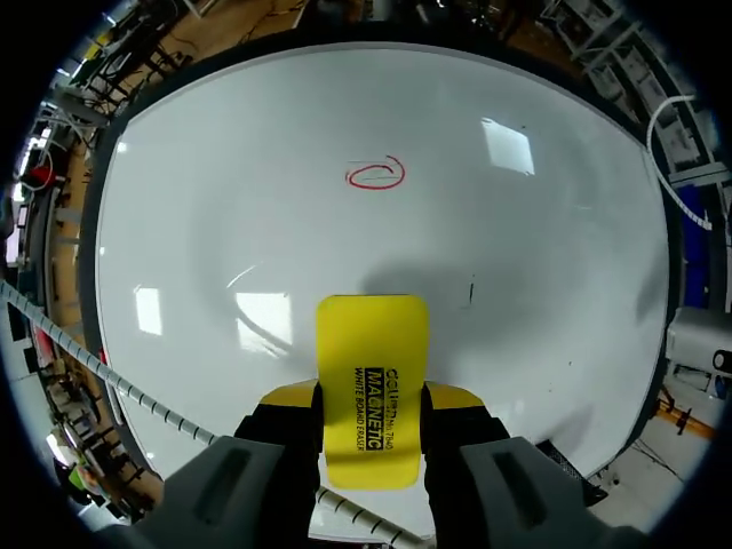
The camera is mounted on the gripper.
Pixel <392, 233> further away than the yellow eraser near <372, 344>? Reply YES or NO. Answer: YES
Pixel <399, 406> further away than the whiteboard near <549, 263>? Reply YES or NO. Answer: NO
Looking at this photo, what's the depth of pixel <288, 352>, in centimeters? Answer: approx. 16.2 centimeters
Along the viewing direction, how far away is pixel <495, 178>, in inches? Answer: approx. 6.2 inches
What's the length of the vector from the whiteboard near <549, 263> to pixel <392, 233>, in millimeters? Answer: approx. 133 millimeters
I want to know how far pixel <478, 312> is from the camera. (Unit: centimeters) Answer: approx. 16.1 centimeters
